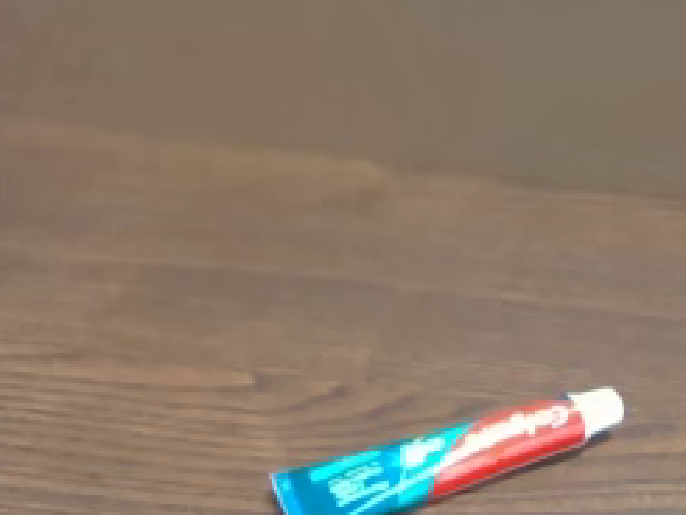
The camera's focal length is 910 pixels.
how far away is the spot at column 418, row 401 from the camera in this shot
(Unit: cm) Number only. 39.5
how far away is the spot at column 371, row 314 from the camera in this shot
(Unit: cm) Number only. 45.6
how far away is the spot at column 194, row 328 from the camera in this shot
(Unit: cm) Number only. 43.7
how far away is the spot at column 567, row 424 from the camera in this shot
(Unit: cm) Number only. 35.7
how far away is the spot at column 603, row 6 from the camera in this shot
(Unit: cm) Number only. 54.6
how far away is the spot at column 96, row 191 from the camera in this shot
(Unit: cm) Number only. 55.7
